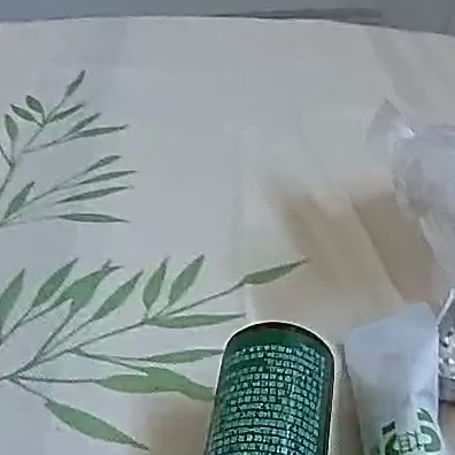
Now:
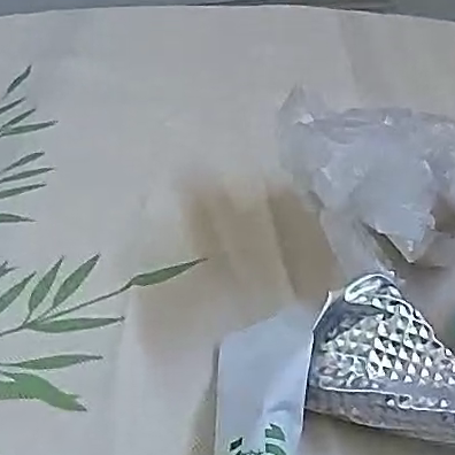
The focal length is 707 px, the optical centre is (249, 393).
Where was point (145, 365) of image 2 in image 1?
hidden
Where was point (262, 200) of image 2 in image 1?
[349, 207]
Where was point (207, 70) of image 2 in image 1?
[262, 81]
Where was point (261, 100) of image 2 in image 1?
[321, 112]
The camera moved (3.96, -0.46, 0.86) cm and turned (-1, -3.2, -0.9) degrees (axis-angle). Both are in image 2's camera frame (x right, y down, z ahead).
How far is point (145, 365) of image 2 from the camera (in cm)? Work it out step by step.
In image 1: hidden, so can't triangulate
Estimated depth ~ 16.1 cm
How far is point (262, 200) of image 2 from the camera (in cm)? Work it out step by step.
In image 1: (349, 207)
Lens distortion: too large to triangulate
Estimated depth ~ 20.3 cm
